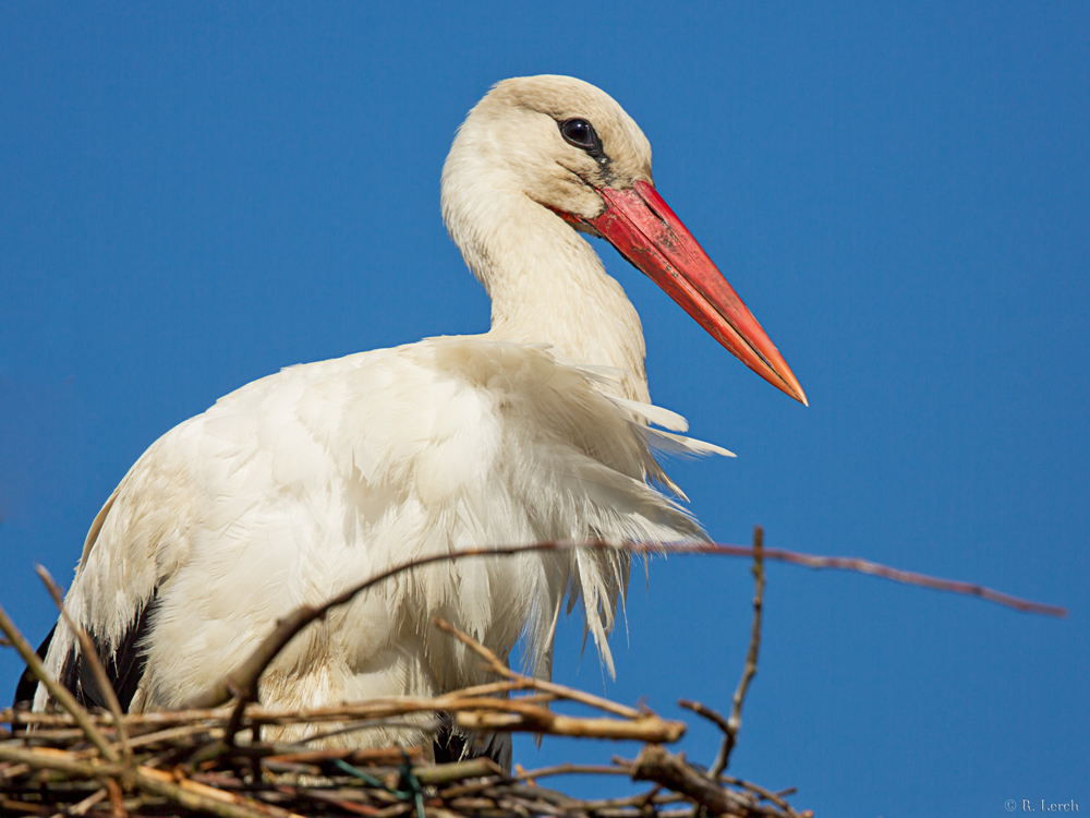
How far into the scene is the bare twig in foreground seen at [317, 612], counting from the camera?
About 87.0cm from the camera.
